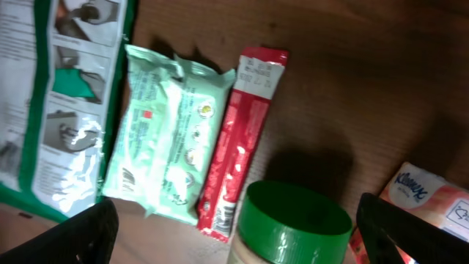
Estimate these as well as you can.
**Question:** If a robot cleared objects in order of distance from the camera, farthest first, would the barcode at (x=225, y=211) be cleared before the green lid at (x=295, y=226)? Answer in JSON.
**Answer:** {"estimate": "yes"}

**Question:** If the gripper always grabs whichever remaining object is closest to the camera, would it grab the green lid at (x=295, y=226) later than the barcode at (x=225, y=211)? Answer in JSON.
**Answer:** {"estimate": "no"}

